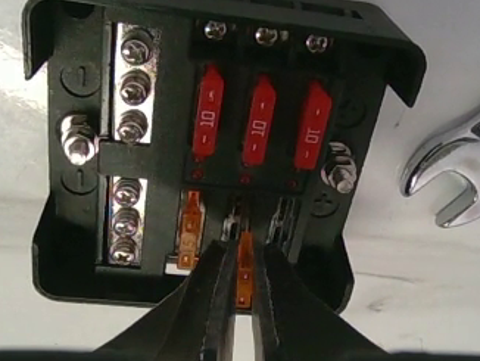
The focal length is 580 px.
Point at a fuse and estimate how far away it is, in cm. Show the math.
Position in the image: (265, 95)
Opposite edges: (251, 166), (268, 78)
Apparent size = sqrt((268 - 251)^2 + (166 - 78)^2) = 90 px
Actual size: about 2.1 cm
Depth = focal length * actual size / apparent size = 580 * 2.1 / 90 = 13.5 cm
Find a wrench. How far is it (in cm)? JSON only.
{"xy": [477, 149], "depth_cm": 17.7}
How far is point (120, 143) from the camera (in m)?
0.14
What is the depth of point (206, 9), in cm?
12.4
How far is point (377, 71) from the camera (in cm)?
14.7
